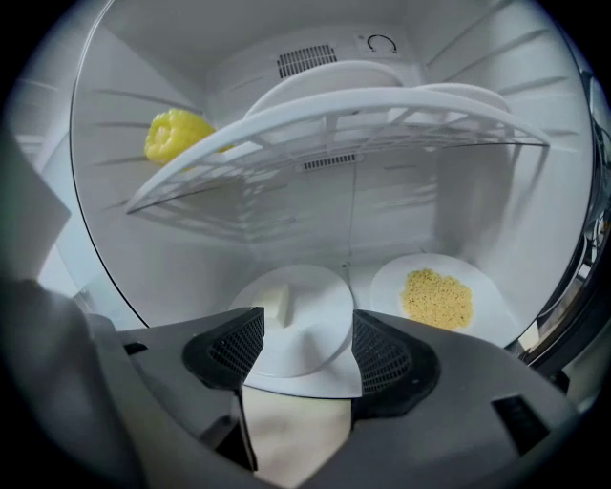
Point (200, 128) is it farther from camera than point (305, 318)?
No

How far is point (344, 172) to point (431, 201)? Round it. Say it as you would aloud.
Fifteen centimetres

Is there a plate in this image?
Yes

